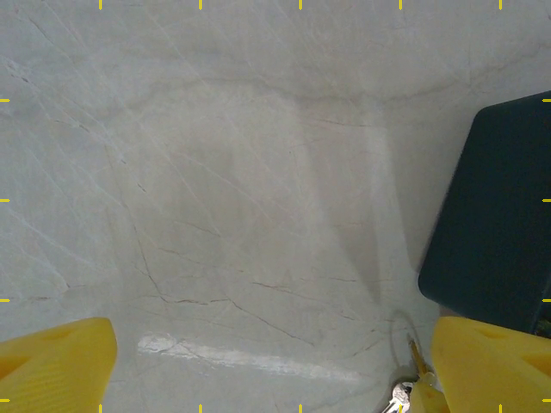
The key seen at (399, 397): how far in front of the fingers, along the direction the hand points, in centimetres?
~7.2 centimeters
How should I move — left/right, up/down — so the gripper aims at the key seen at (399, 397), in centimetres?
8.3 centimeters to the right, then 13.3 centimeters down
